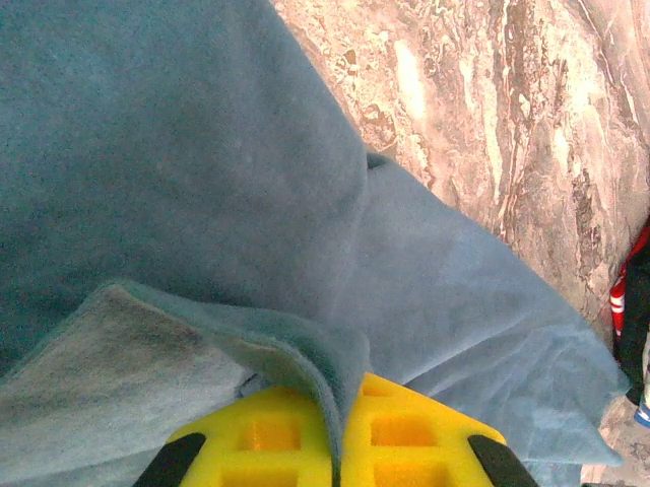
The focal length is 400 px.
Of the two, pixel (333, 441) and pixel (542, 334), which one is farther back?
a) pixel (542, 334) b) pixel (333, 441)
a
How far does pixel (306, 20) lie from the point of view of this shot?
a) 0.134m b) 0.069m c) 0.262m d) 0.512m
a
quick check: pixel (563, 392) or pixel (400, 416) closer to cam?
a) pixel (400, 416) b) pixel (563, 392)
a
